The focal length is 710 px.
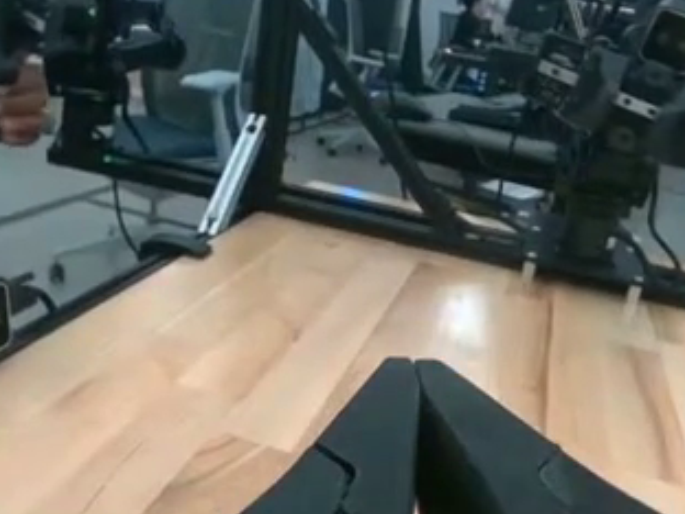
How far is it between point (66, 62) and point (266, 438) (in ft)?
2.04

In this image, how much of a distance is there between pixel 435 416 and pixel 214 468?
0.32 m

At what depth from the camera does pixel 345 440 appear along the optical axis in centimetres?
7.5

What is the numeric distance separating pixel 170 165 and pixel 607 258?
0.53 m

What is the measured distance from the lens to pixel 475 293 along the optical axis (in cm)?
67.9

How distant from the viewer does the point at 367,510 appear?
61mm

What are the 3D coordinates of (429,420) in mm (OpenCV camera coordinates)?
(10, 20, 85)

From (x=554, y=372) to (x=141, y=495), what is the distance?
1.071 ft

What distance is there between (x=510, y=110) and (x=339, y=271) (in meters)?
0.75

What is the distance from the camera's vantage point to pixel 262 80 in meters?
0.79

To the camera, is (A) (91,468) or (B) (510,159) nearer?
(A) (91,468)

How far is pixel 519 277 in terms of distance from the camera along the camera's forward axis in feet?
2.42

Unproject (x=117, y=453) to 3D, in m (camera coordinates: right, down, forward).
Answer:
(-0.121, 0.106, 0.385)

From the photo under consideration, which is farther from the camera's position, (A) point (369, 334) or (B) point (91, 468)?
(A) point (369, 334)

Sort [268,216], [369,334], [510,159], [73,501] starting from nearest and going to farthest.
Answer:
[73,501] → [369,334] → [268,216] → [510,159]

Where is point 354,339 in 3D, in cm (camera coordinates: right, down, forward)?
(1.0, 6.4, 55.2)

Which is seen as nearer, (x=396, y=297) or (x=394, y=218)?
(x=396, y=297)

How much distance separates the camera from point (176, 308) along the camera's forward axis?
1.837ft

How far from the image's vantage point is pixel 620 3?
598 mm

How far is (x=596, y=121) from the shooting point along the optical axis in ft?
1.77

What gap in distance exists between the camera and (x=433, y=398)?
0.09 m

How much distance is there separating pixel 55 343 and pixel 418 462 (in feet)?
1.47

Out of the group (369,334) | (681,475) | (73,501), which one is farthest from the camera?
(369,334)
